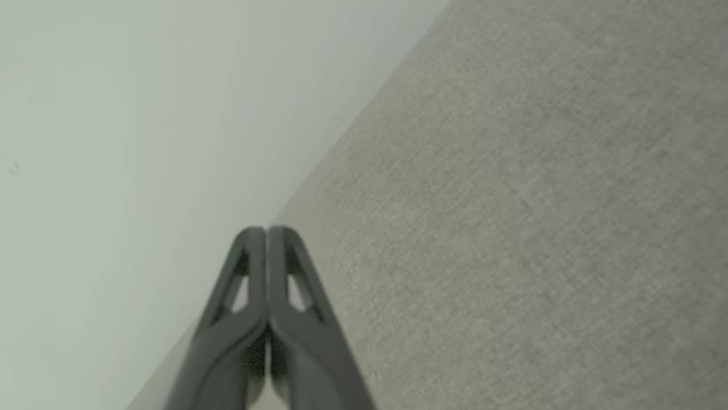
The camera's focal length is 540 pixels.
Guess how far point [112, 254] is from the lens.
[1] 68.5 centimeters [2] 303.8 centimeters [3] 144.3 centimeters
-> [1] 68.5 centimeters
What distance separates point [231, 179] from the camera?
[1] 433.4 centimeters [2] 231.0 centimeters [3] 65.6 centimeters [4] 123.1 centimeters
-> [3] 65.6 centimeters
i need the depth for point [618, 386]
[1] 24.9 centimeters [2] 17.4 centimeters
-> [2] 17.4 centimeters
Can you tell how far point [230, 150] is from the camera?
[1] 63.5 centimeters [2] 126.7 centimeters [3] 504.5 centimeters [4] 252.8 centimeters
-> [1] 63.5 centimeters
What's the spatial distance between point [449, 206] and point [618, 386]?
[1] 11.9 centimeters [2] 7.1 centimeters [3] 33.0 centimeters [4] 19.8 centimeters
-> [1] 11.9 centimeters
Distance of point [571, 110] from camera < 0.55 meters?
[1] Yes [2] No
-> [1] Yes
